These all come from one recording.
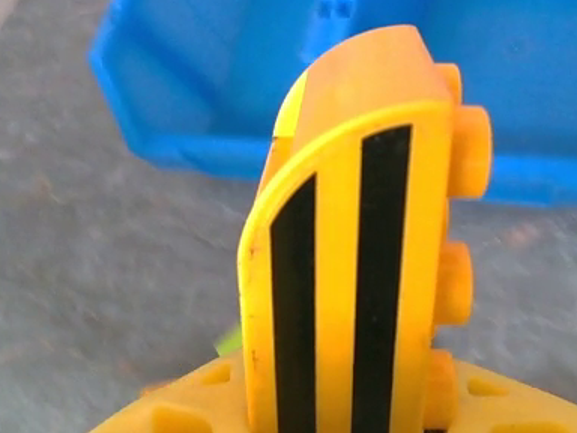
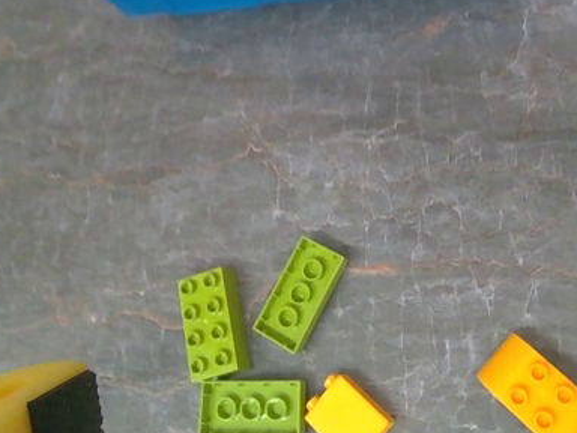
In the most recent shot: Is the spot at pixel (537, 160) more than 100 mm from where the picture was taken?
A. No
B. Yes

B.

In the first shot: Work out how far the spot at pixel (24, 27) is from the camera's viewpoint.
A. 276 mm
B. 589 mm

B.

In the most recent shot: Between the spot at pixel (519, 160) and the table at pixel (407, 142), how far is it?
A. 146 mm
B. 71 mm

B.

